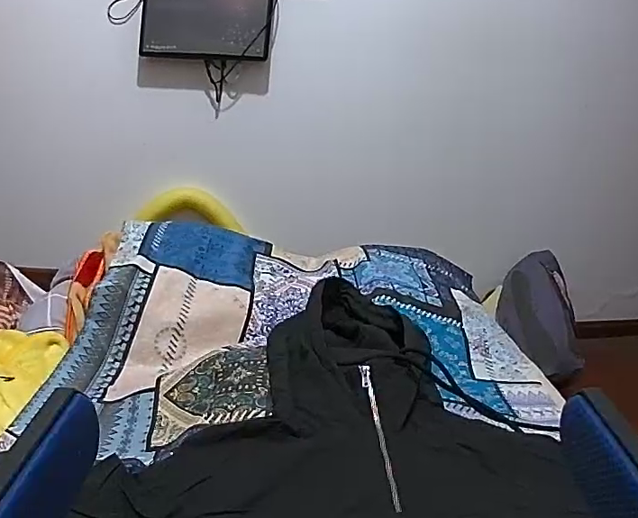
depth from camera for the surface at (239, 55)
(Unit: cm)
151.9
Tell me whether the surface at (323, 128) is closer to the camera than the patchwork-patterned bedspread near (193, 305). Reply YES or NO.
NO.
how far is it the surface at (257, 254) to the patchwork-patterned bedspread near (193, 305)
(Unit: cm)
21.3
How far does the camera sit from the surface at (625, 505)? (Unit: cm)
7.8
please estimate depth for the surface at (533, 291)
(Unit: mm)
1741
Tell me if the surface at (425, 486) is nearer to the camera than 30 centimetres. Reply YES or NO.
NO.
